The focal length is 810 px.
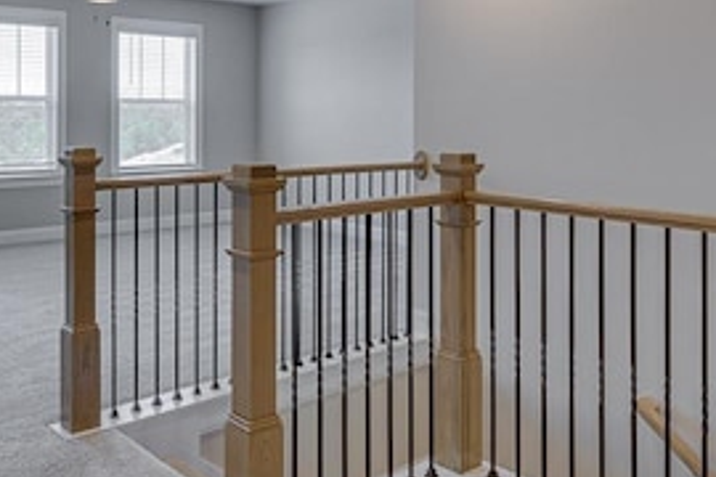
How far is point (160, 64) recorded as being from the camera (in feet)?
26.4

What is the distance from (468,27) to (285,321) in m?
2.02

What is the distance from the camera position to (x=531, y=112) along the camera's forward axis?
13.5 ft

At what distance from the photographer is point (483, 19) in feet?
13.9

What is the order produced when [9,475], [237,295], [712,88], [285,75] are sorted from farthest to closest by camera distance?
[285,75], [712,88], [9,475], [237,295]

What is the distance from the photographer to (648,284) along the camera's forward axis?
3753mm

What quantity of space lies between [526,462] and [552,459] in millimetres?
156

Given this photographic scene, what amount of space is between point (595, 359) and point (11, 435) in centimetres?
263

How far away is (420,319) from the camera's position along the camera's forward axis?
504 centimetres

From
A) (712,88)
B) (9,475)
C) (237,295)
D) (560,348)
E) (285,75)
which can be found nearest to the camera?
(237,295)

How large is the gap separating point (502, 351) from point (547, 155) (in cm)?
111

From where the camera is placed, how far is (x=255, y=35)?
8.75 m

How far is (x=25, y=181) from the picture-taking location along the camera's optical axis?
23.5 ft

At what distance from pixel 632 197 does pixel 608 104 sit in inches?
17.4

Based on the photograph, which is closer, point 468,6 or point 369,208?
point 369,208

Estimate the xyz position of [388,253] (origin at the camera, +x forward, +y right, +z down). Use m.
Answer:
(3.81, 0.13, 0.05)

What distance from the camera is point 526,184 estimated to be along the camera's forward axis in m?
4.20

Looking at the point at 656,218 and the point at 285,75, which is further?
the point at 285,75

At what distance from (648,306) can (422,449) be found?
5.04 feet

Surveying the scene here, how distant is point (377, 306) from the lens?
539 cm

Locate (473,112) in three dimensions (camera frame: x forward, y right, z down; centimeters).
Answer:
(437, 62, -70)

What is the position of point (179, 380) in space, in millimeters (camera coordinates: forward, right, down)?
(3867, -855, 654)
